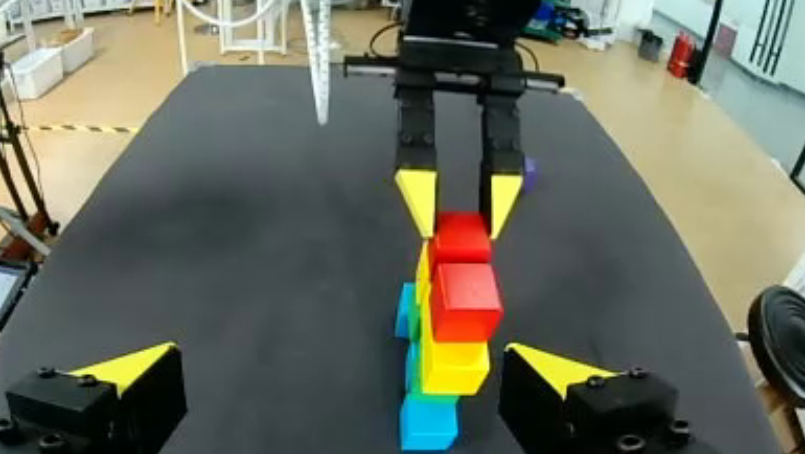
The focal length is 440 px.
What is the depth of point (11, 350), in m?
0.263
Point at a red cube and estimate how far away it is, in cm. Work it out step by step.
Location: (463, 296)
Edges: (466, 264), (466, 342)
Size in the image = 342 - 264 = 78 px
Real size ~ 3.9 cm
Distance = focal length * real size / size in the image = 440 * 3.9 / 78 = 22.0 cm
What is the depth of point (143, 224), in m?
0.397
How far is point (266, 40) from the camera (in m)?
2.813
